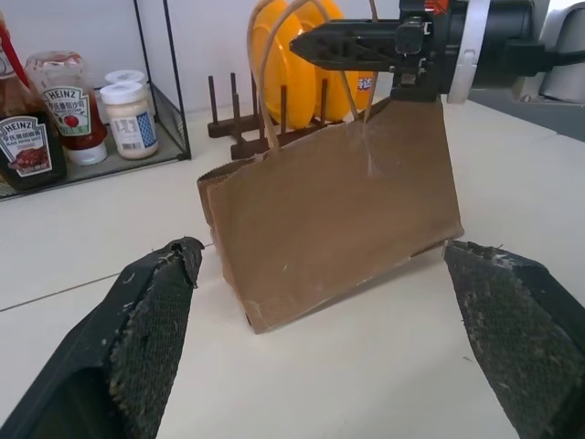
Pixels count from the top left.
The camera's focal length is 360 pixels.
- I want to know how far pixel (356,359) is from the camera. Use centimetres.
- approx. 27.3 centimeters
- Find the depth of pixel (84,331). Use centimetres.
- approx. 6.2 centimeters
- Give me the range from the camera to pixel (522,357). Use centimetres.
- approx. 7.0 centimeters
